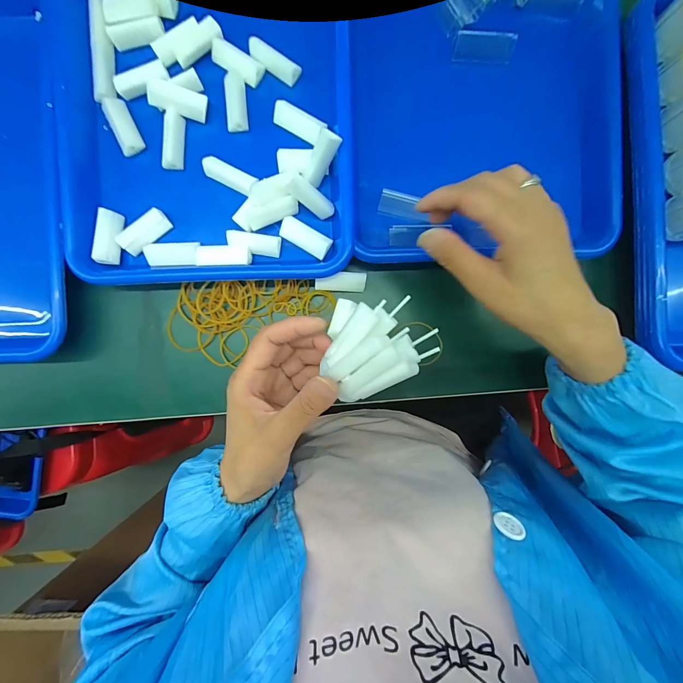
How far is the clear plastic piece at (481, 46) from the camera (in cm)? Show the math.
Endpoints: (453, 44), (514, 48)
Actual span ≈ 5.6 cm
Apparent span = √((514 - 453)² + (48 - 44)²) = 61 px
Focal length ≈ 330 px
Distance from the camera = focal length · actual span / apparent span = 330 · 5.6 / 61 = 30.3 cm
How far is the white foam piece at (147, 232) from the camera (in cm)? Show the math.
Endpoints: (122, 249), (165, 215)
Actual span ≈ 4.9 cm
Apparent span = √((165 - 122)² + (249 - 215)²) = 55 px
Distance from the camera = focal length · actual span / apparent span = 330 · 4.9 / 55 = 29.4 cm
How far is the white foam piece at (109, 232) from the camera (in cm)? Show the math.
Endpoints: (111, 210), (105, 264)
Actual span ≈ 4.9 cm
Apparent span = √((111 - 105)² + (264 - 210)²) = 54 px
Distance from the camera = focal length · actual span / apparent span = 330 · 4.9 / 54 = 29.9 cm
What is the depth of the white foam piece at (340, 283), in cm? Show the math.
Endpoints: (314, 281), (366, 282)
Actual span ≈ 4.7 cm
Apparent span = √((366 - 314)² + (282 - 281)²) = 52 px
Distance from the camera = focal length · actual span / apparent span = 330 · 4.7 / 52 = 29.8 cm
